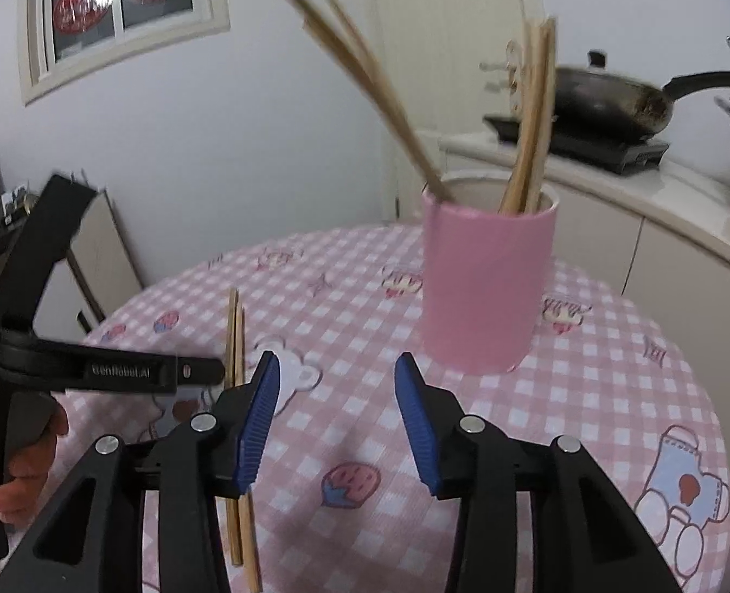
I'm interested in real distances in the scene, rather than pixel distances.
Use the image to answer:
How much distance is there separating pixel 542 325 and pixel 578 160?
0.321 m

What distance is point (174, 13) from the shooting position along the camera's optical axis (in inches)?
35.26

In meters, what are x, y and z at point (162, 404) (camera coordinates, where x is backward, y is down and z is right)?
(-0.197, 0.079, -0.140)

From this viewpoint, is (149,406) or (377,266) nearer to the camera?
(149,406)

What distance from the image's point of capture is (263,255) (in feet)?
1.221

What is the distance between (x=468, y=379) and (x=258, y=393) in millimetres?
150

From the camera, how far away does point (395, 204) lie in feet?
5.689

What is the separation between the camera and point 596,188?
328mm

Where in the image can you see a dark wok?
[610,97]

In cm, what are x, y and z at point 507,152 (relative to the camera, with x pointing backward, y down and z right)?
(-44.7, -21.5, 22.3)

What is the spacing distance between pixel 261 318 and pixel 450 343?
0.518 ft

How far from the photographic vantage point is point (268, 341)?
0.248 metres

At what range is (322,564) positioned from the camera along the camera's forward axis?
0.116 m

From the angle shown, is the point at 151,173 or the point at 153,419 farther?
the point at 151,173

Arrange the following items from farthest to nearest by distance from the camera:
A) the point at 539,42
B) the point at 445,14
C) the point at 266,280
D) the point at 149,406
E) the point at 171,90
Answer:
the point at 171,90 → the point at 445,14 → the point at 266,280 → the point at 149,406 → the point at 539,42

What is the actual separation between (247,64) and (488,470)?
1584 millimetres

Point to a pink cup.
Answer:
(485, 281)

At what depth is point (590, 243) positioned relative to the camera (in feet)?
1.194

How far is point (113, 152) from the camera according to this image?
3.438 feet
